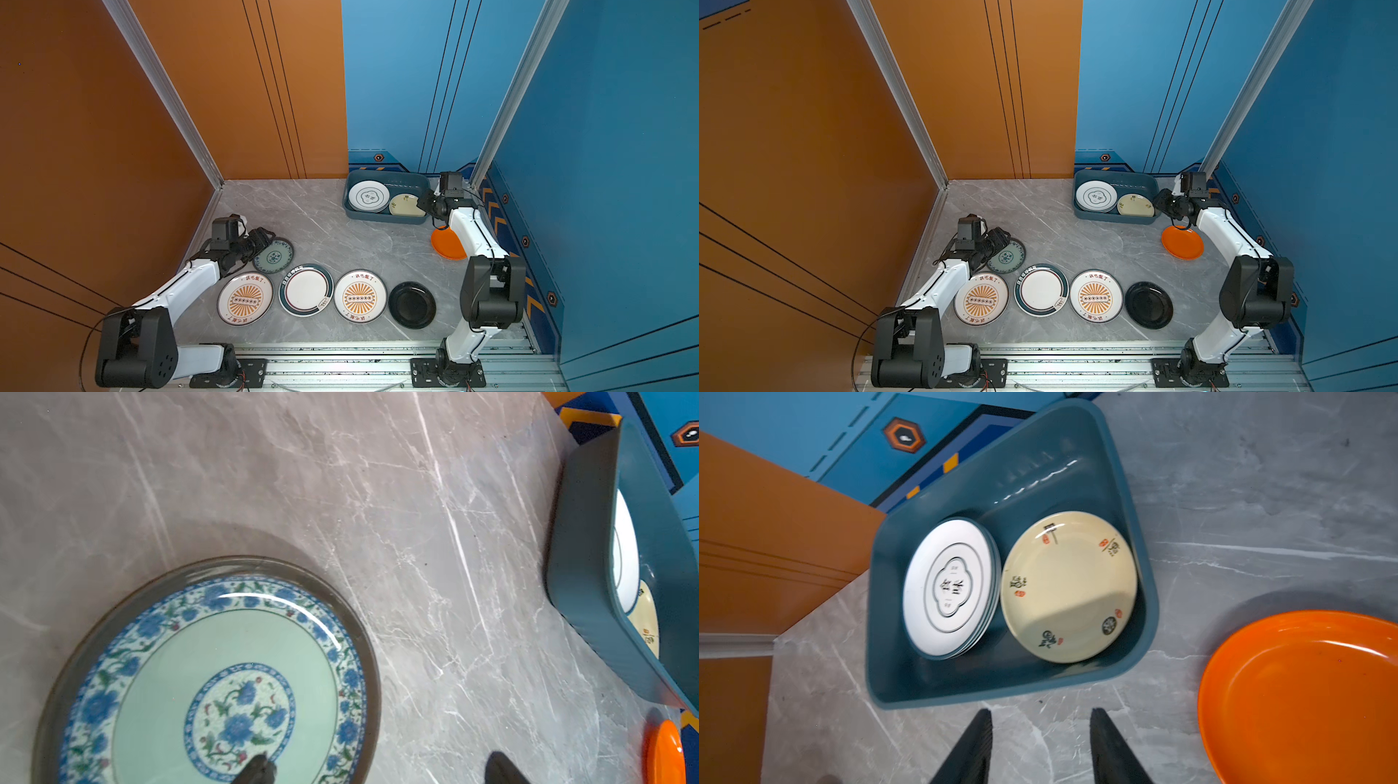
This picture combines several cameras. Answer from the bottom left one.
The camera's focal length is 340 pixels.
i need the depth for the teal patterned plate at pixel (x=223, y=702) 16.9 centimeters.
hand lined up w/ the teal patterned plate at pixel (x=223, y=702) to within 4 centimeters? No.
